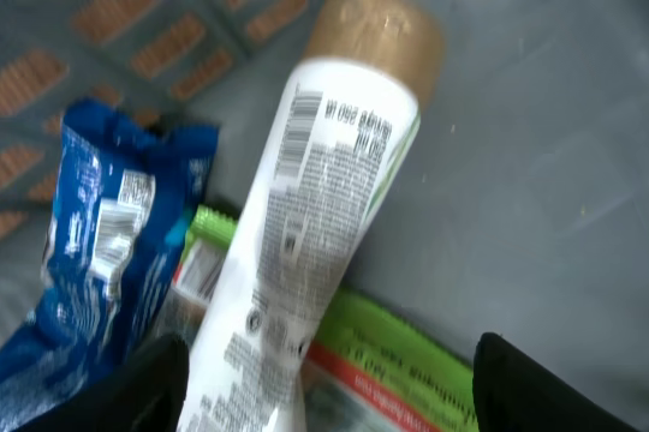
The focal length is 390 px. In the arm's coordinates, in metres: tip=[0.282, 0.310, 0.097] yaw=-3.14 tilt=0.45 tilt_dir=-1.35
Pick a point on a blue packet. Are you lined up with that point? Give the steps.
Blue packet: pixel (134, 173)
Where the gripper would land: (341, 296)
Offset right in the picture ≈ -0.073 m
Offset up in the picture ≈ 0.048 m
Picture right, in the arm's axes = (cos(yaw), sin(yaw)) = (cos(-3.14), sin(-3.14)) = (-1.000, -0.002)
Picture up, in the arm's axes = (-sin(yaw), cos(yaw)) = (0.002, -1.000)
Move = offset right · picture right + offset up · picture up = -0.073 · (-1.000, -0.002) + 0.048 · (0.002, -1.000) = (0.073, -0.048) m
New position = tip + move = (0.282, 0.310) + (0.073, -0.048) = (0.355, 0.262) m
Distance to move = √(0.073² + (-0.048)²) = 0.087 m
Lined up (within 0.02 m)? 0.087 ≥ 0.02, so no
